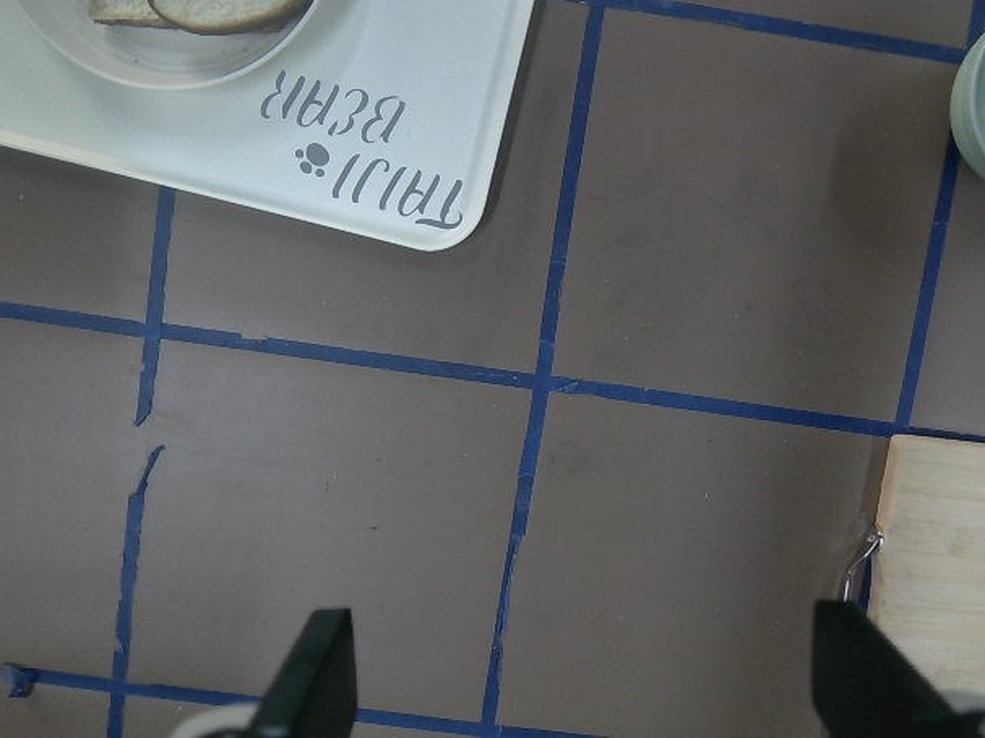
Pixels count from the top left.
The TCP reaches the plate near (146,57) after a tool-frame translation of 24 cm left, 20 cm up and 32 cm forward.
